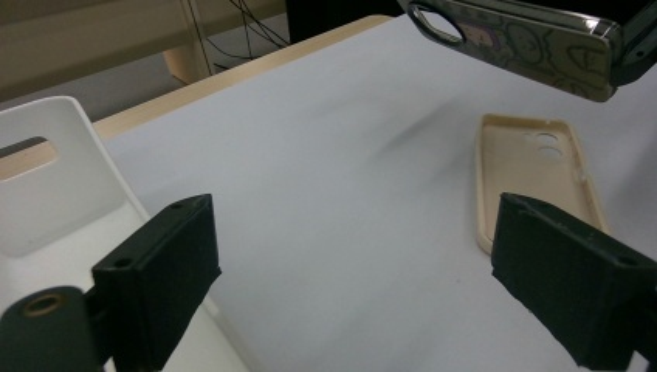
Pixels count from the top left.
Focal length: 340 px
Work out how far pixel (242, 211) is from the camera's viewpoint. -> It's 27.1 centimeters away.
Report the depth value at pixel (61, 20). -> Approximately 125.6 centimeters.
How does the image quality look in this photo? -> The photo is slightly soft and grainy, with dim, uneven indoor lighting.
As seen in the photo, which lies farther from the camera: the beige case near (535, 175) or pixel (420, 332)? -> That would be the beige case near (535, 175).
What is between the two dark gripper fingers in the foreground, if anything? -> Nothing, the gripper is open and empty.
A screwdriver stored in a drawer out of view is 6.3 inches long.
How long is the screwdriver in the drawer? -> The screwdriver is 6.3 inches long.
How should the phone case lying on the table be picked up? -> Grip it gently by its side edges so it doesn't bend or slip.
